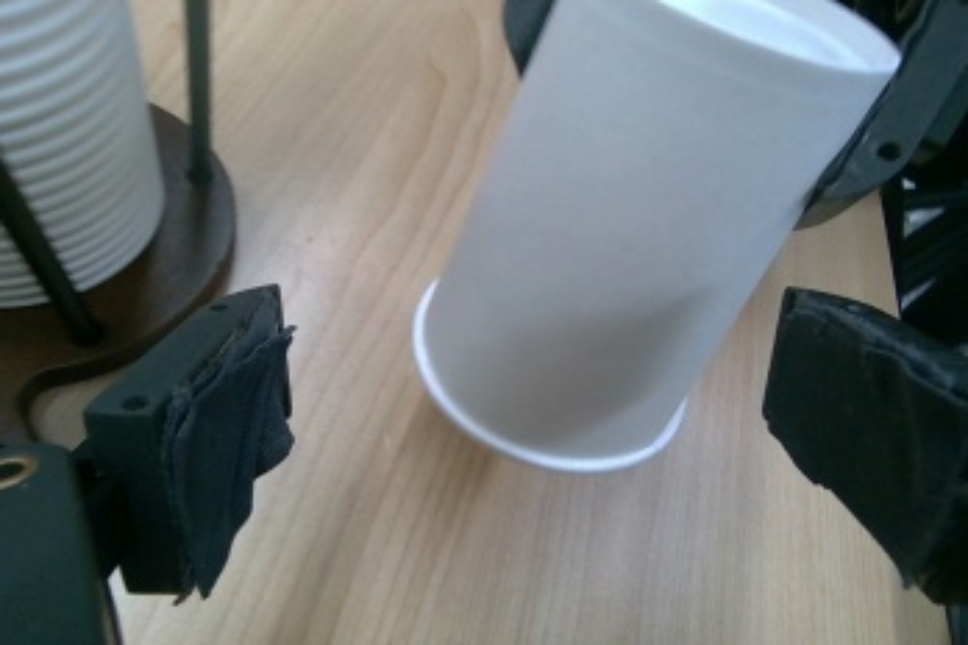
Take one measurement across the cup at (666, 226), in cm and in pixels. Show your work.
Actual size ≈ 5.5 cm
Edges: (508, 130), (755, 281)
Size in the image = √((755 − 508)² + (281 − 130)²) = 289 px
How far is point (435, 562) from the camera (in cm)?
17.1
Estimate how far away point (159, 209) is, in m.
0.18
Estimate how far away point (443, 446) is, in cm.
18.9
